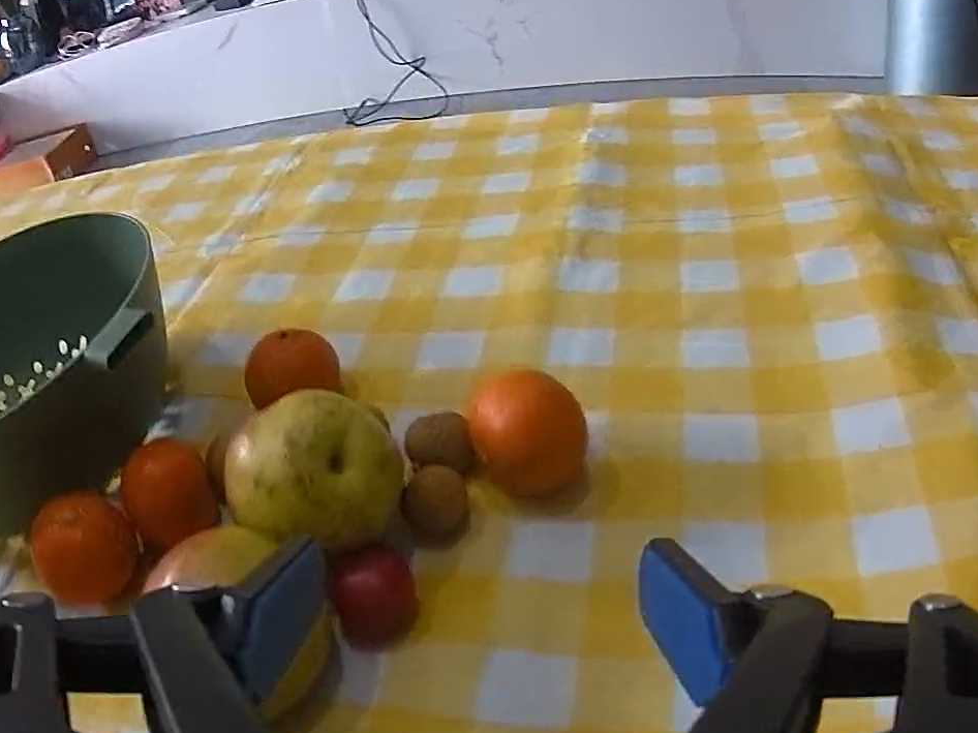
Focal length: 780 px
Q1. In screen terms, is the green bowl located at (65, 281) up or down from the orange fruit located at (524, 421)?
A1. Up.

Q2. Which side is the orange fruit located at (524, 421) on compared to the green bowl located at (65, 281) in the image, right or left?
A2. Right.

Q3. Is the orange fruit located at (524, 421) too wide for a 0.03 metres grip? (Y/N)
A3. Y.

